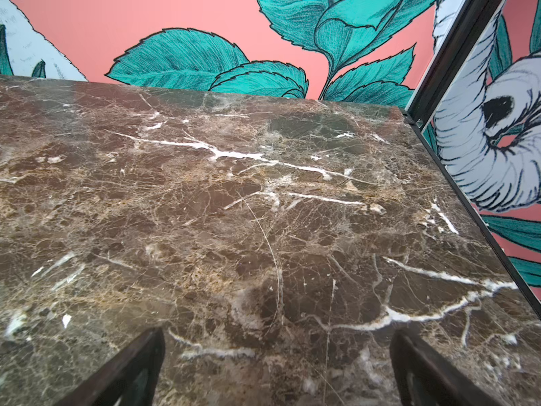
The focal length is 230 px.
<question>Which one is more in the foreground, the spot at pixel (17, 202) or the spot at pixel (258, 119)?</question>
<answer>The spot at pixel (17, 202)</answer>
<question>depth of the spot at pixel (88, 43)</question>
<answer>36.3 cm</answer>
<question>Looking at this photo, is the spot at pixel (406, 239) or the spot at pixel (124, 300) farther from where the picture was taken?</question>
<answer>The spot at pixel (406, 239)</answer>
<question>Distance, the spot at pixel (17, 202) to the spot at pixel (212, 233)?</question>
<answer>18.1 cm</answer>
<question>Tell me the distance between the camera and the spot at pixel (315, 244).</question>
<answer>20.6 cm</answer>
<question>If you stretched a string from the spot at pixel (406, 239) straight to the spot at pixel (124, 300), how long would it be?</question>
<answer>24.6 cm</answer>
<question>distance from camera to the spot at pixel (212, 233)?</question>
<answer>20.6 cm</answer>
